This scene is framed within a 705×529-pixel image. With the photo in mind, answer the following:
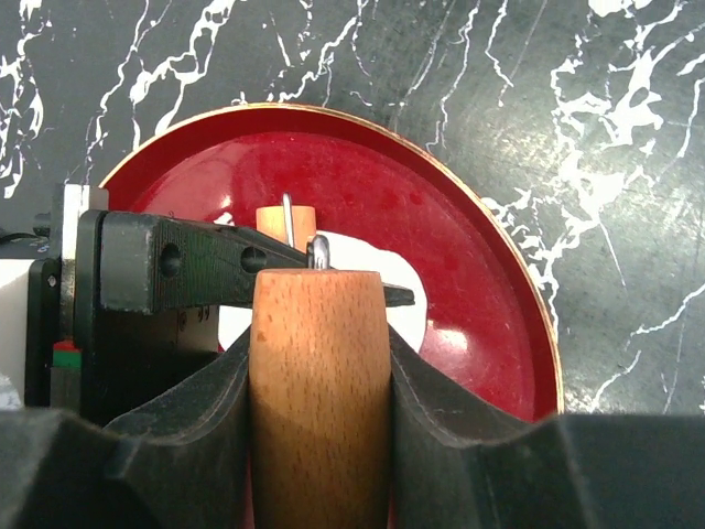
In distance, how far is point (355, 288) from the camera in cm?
10.0

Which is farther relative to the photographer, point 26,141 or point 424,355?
point 26,141

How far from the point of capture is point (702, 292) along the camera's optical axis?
220mm

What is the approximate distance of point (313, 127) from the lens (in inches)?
9.76

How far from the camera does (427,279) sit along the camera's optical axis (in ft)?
0.818

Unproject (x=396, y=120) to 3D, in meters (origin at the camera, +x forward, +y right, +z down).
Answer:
(0.248, 0.022, -0.074)

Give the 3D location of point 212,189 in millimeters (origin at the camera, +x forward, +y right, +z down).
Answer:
(278, -83, -44)

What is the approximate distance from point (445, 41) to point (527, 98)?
0.160ft

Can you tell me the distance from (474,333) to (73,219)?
192mm

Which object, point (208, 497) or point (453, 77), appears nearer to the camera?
point (208, 497)

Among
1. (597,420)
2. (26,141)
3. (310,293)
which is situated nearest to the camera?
(597,420)

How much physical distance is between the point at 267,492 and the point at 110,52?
29.8 cm

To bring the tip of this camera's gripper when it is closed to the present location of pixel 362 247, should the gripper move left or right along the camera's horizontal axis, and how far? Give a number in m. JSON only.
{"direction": "right", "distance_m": 0.021}

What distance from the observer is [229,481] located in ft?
0.268

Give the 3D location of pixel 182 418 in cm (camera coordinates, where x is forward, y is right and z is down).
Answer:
(7.2, -2.6, 2.4)

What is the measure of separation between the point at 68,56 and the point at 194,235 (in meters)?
0.265

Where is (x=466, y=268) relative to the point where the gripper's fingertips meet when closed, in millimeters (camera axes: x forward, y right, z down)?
(95, 73, -17)

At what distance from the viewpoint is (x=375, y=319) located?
102 mm

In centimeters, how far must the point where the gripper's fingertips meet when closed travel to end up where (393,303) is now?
5.0

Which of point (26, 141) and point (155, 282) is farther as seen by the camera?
point (26, 141)

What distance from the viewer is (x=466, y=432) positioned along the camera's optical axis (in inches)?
2.69

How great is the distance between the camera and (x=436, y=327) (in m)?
0.251

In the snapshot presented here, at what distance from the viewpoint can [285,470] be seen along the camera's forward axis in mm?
93

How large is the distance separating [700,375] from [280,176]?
22.6 centimetres

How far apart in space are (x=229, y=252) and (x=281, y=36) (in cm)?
17.5

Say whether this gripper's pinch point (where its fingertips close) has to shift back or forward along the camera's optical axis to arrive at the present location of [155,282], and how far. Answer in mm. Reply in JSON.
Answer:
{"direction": "back", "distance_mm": 41}

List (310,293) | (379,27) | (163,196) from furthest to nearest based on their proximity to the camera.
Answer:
(163,196), (379,27), (310,293)
